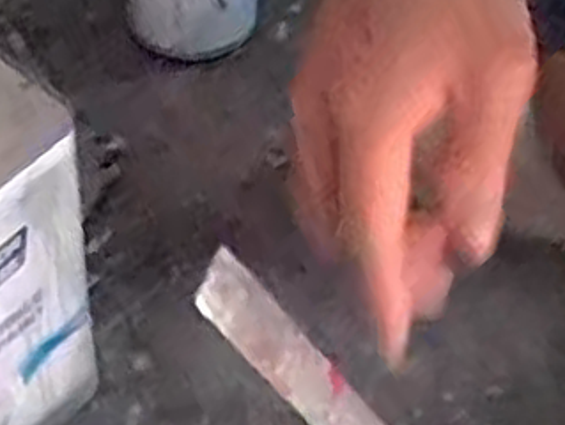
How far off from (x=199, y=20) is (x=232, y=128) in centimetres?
8.9

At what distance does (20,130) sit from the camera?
1.679 ft

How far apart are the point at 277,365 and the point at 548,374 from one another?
0.302 metres

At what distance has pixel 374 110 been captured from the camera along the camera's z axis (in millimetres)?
389

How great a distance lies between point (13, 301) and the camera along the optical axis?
549 mm

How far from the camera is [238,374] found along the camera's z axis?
73.2 centimetres

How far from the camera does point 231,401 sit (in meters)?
0.723

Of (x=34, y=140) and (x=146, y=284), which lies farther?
(x=146, y=284)

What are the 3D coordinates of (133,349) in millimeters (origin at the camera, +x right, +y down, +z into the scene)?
(-94, 86, 722)

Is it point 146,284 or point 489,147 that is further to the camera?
point 146,284

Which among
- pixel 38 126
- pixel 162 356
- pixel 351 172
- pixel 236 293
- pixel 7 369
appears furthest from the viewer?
pixel 162 356

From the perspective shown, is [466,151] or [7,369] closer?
[466,151]

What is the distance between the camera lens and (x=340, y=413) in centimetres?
52.6

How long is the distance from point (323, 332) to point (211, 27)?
0.256 m

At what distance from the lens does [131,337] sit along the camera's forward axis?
0.725m

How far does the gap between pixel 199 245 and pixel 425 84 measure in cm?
41.4

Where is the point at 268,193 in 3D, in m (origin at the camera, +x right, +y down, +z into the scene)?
(-0.010, -0.013, 0.806)

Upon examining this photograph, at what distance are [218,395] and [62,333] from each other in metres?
0.146

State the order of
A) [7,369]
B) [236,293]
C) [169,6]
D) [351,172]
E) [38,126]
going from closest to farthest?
[351,172], [236,293], [38,126], [7,369], [169,6]

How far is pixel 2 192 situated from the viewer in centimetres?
49.5

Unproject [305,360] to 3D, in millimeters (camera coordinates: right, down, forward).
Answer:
(10, 65, 507)

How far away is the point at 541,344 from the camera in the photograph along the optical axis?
753 millimetres

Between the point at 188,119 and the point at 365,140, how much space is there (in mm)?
485
